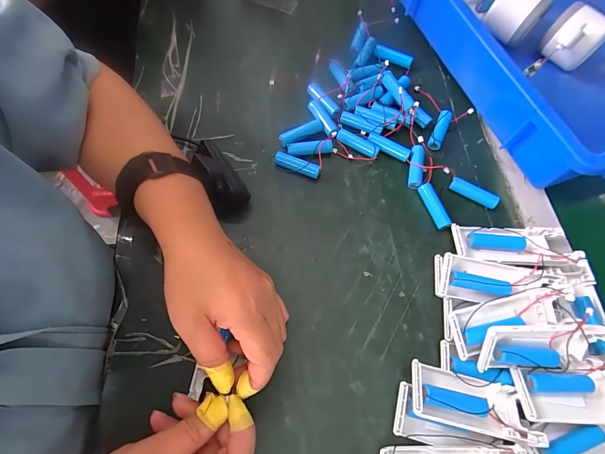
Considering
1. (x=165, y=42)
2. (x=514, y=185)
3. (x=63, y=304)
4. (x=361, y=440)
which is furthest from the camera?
(x=165, y=42)

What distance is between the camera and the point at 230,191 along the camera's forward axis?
0.990 ft

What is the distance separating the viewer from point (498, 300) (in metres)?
0.278

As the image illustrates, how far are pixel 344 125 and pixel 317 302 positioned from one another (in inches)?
7.97

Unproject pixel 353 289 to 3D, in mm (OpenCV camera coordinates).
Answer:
(48, 60, 307)

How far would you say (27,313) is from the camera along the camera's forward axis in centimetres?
21.4

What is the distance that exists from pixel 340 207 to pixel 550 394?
0.768 feet

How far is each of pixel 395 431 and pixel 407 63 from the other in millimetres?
396

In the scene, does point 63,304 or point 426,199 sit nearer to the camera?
point 63,304

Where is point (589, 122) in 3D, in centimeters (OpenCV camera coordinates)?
(33.7, -12.2, 37.8)

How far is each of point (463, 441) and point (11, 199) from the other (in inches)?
14.68

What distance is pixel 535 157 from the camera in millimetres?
331

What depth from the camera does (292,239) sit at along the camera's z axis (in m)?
0.324

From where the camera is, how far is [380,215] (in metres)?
0.336

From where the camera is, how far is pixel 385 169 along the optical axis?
0.356 metres

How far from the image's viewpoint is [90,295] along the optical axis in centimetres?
25.7

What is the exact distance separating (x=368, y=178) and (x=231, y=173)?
146 millimetres

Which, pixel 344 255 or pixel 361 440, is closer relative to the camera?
pixel 361 440

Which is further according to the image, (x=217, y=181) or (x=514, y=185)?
(x=514, y=185)

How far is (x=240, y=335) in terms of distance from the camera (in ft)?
0.719

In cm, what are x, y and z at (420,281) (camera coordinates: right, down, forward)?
(11.4, 5.3, 31.2)

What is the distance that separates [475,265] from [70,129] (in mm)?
362

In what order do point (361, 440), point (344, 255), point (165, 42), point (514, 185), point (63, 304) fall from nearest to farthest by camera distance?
point (63, 304) < point (361, 440) < point (344, 255) < point (514, 185) < point (165, 42)
